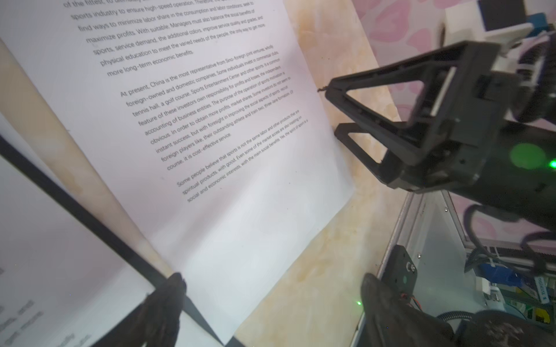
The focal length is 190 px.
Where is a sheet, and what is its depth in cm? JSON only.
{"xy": [178, 88], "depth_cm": 14.6}
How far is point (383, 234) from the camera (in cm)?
28.9
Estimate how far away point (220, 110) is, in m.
0.163
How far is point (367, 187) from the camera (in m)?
0.274
